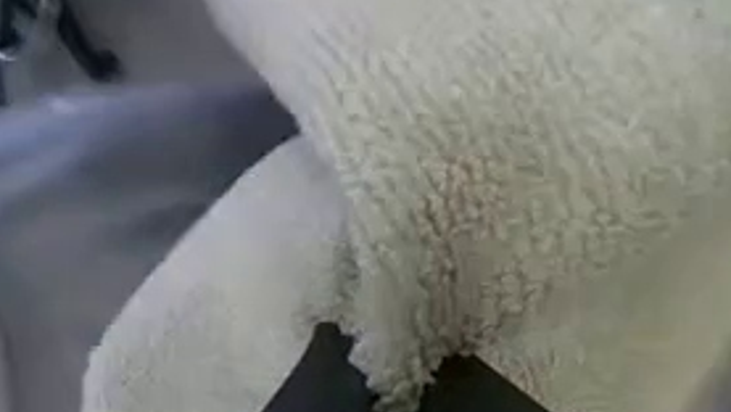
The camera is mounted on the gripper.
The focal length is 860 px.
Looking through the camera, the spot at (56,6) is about 2012 millimeters away.
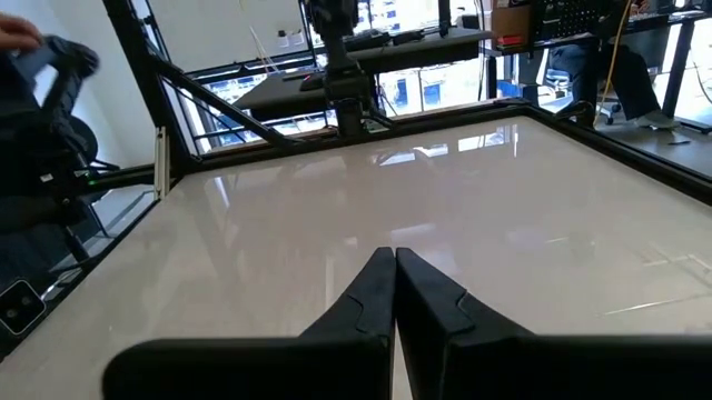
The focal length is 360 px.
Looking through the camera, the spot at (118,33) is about 634 millimeters away.
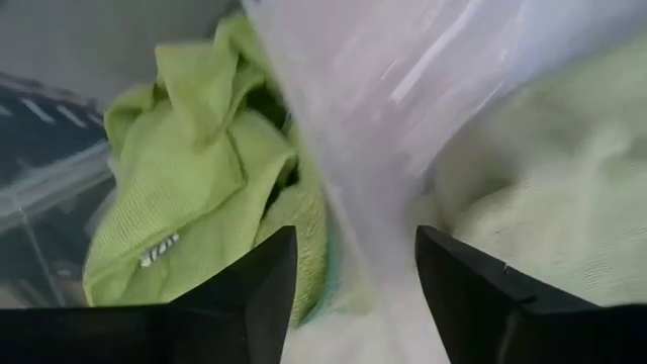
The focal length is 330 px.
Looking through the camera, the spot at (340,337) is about 274 millimeters away.
